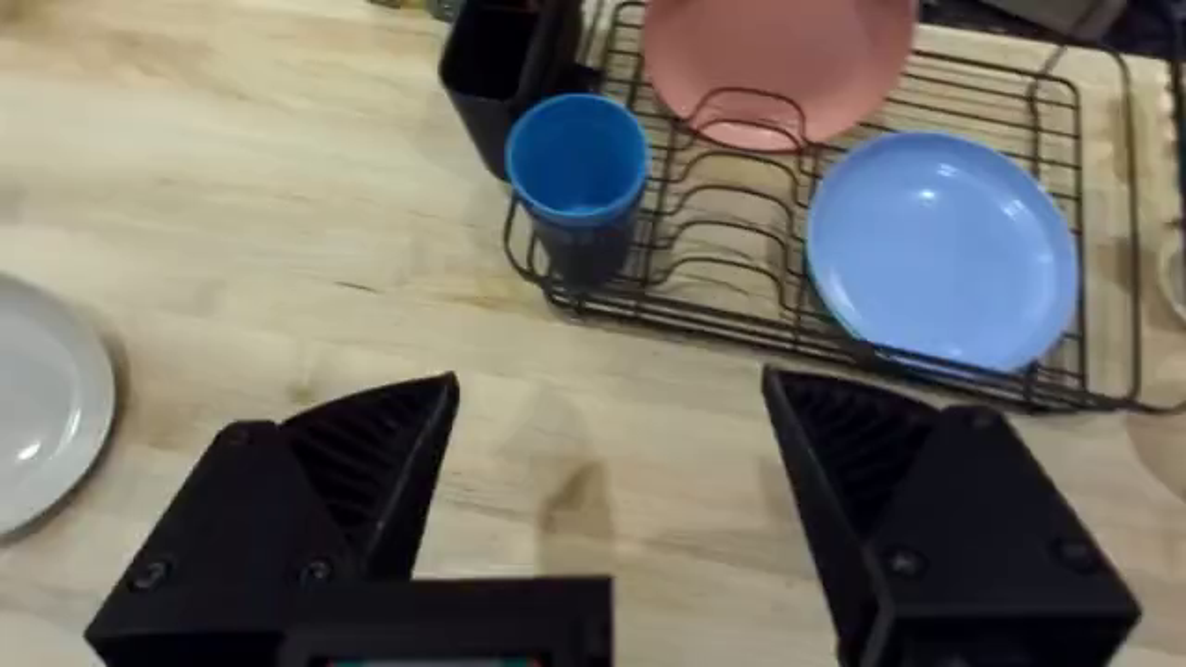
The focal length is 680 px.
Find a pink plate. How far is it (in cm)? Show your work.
Location: (744, 54)
Edge pixels: (649, 75), (897, 75)
Span in the image = 897 − 649 = 248 px
Actual span ≈ 17.0 cm
Depth = focal length × actual span / span in the image = 680 × 17.0 / 248 = 46.6 cm
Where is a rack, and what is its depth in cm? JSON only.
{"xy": [710, 284], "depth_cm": 48.9}
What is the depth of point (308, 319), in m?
0.480
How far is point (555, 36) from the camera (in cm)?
43.9
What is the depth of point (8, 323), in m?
0.465
